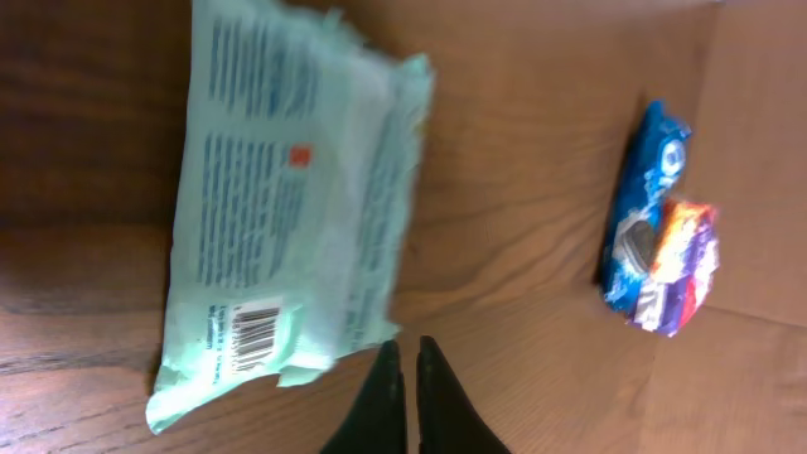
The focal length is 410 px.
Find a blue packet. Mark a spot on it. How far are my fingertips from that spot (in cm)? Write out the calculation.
Where the fingertips would meet: at (398, 375), depth ~ 9.5 cm
Blue packet: at (657, 155), depth ~ 37.0 cm
Ahead = object depth - fingertip depth = 37.0 - 9.5 = 27.5 cm
Right of the fingertips ~ 23.5 cm
Down from the fingertips ~ -9.8 cm
Total distance = sqrt(ahead**2 + right**2 + down**2) = sqrt(27.5**2 + 23.5**2 + (-9.8)**2) = 37.5 cm
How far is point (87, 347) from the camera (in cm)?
11.6
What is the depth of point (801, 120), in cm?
51.9
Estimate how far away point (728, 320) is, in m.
0.550
